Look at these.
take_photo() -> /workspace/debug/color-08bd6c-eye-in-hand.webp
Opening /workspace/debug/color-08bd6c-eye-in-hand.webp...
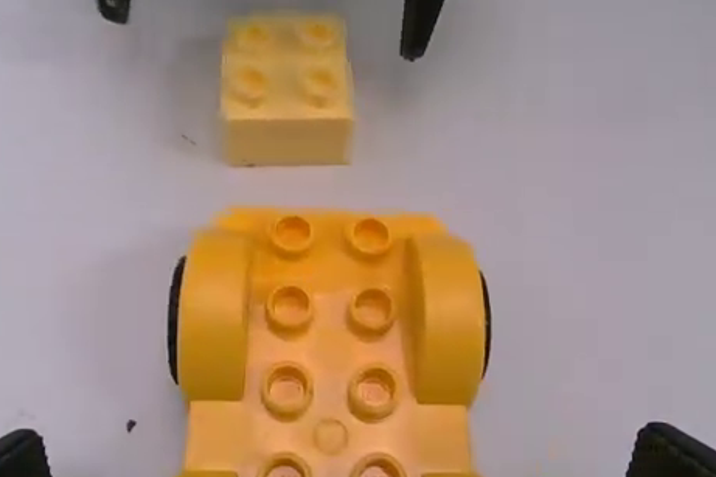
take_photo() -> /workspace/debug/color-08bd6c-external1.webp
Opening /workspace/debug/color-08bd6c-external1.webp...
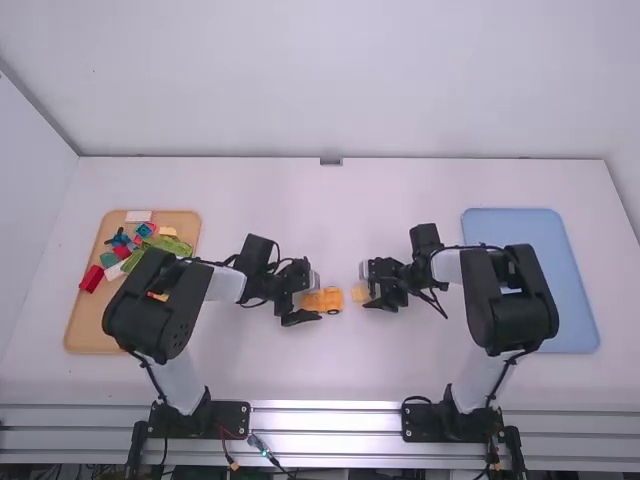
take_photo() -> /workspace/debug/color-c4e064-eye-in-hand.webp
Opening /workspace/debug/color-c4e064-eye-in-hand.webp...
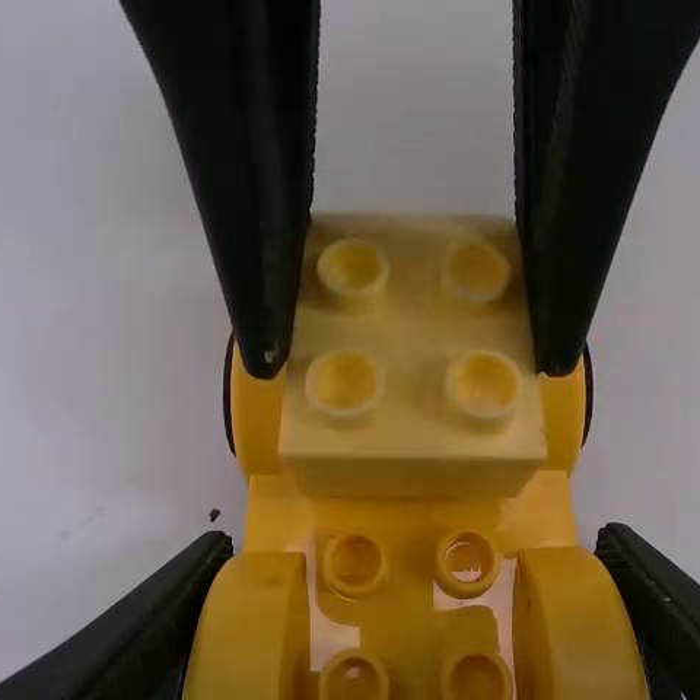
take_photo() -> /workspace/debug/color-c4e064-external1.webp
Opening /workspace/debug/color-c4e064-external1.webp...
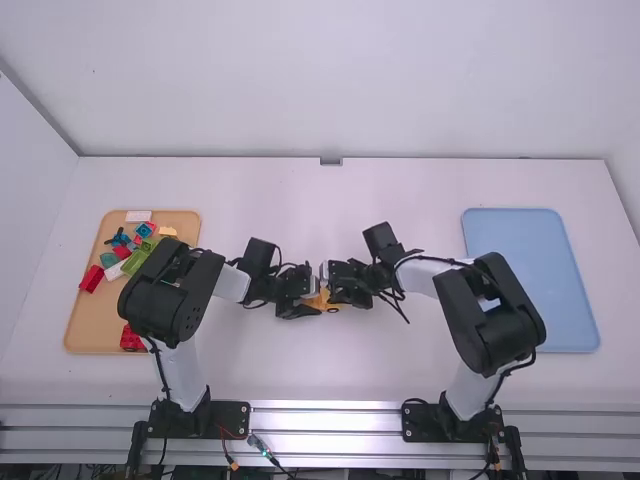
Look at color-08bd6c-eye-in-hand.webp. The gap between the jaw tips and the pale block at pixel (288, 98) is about 88 mm.
